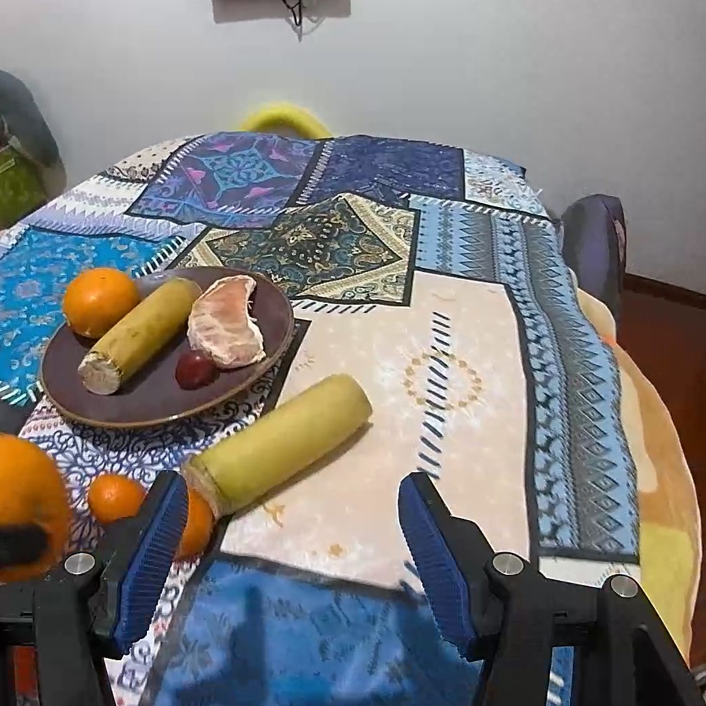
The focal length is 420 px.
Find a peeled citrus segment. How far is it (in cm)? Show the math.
Position in the image: (227, 322)
Edges: (187, 328), (254, 319)
Apparent size = sqrt((254 - 187)^2 + (328 - 319)^2) = 68 px
Real size: about 4.7 cm
Depth = focal length * real size / apparent size = 420 * 4.7 / 68 = 29.0 cm
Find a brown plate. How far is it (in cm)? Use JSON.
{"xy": [138, 411], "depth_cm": 25.2}
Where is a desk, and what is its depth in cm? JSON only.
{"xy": [439, 363], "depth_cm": 27.8}
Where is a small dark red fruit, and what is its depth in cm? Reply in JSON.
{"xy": [195, 368], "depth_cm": 26.1}
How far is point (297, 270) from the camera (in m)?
0.38
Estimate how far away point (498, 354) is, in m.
0.28
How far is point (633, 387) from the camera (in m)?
0.25
